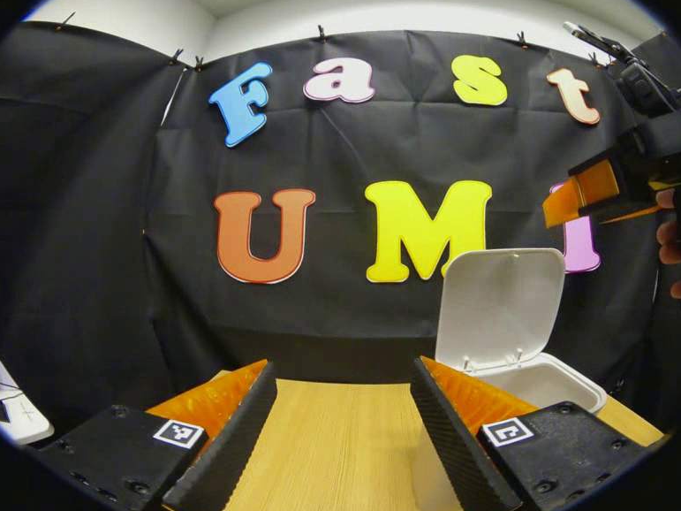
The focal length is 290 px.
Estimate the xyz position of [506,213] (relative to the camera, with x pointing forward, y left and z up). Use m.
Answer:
(0.673, -0.455, 0.128)

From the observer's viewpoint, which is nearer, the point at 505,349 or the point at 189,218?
the point at 505,349

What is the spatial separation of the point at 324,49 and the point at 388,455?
1336 mm

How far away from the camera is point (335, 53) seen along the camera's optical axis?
29.05 inches

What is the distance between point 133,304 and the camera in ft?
2.29

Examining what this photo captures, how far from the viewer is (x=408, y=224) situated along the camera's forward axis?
70.3cm

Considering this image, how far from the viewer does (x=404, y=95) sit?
701mm

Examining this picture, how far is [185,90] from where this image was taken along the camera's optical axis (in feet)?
2.56

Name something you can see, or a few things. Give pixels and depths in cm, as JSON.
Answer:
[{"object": "square black-and-white coded marker", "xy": [178, 433], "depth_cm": 6.0}]

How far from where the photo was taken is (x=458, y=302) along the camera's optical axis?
1.059 ft

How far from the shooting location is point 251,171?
0.77 m

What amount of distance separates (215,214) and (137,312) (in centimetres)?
44.0

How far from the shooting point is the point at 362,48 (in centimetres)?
71.9

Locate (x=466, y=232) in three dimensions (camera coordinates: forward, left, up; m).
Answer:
(0.688, -0.331, 0.068)

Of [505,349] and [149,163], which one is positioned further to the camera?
[149,163]

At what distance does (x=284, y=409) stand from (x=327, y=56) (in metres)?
1.24

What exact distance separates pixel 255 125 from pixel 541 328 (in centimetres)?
92.5
